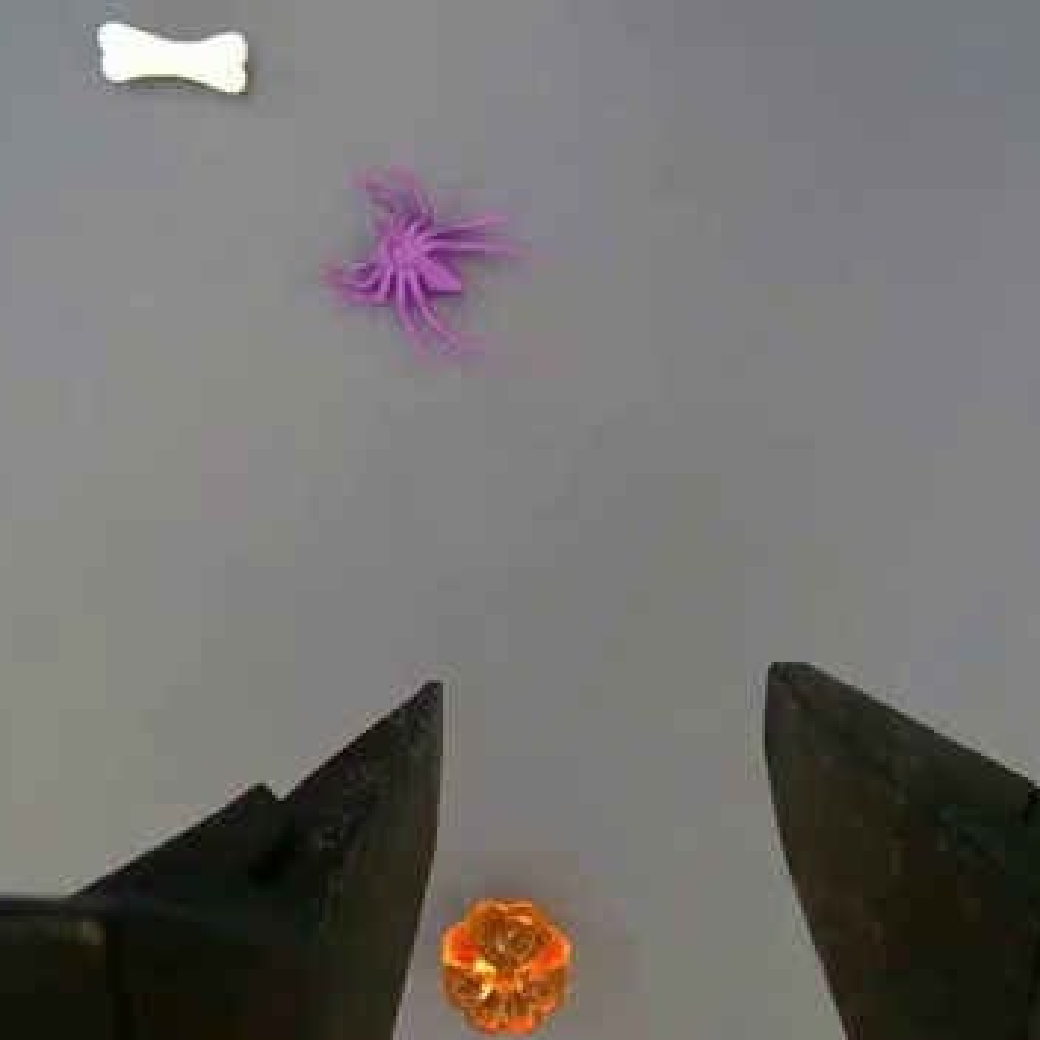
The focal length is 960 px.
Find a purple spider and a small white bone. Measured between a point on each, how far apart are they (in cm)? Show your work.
Purple spider: at (409, 270), depth ≈ 16.8 cm
Small white bone: at (140, 57), depth ≈ 16.4 cm
Offset in the image plane ≈ 5.8 cm
Depth offset = 16.8 - 16.4 = 0.4 cm
Straight-line distance = √(offset in the image plane² + depth offset²) = √(5.8² + 0.4²) = 5.8 cm
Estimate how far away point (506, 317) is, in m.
0.172
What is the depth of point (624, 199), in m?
0.171
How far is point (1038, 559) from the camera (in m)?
0.178
